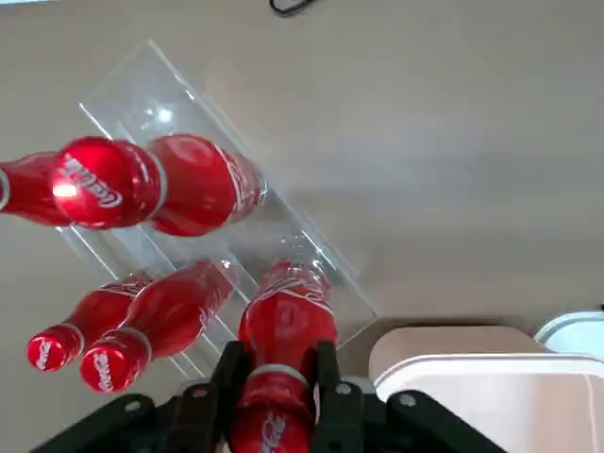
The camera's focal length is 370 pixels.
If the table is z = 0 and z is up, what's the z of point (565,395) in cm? 6.0 centimetres
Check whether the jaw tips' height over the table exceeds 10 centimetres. yes
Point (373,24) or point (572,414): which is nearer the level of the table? point (373,24)
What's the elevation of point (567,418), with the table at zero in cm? 6.0 centimetres
